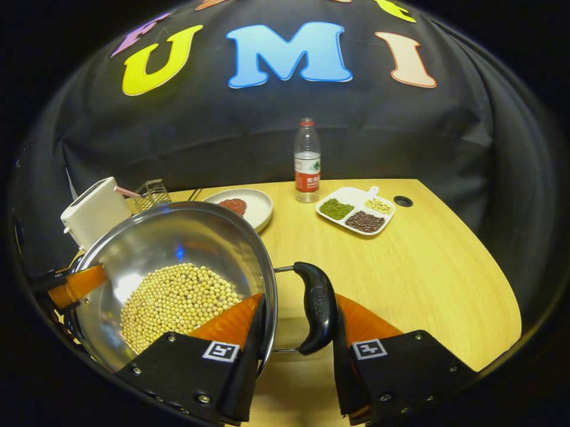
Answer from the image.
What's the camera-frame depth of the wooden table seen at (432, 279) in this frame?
~230 mm
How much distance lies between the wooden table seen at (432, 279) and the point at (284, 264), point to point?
~265 mm
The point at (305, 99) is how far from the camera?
~433 mm
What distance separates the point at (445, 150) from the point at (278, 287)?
~687 mm
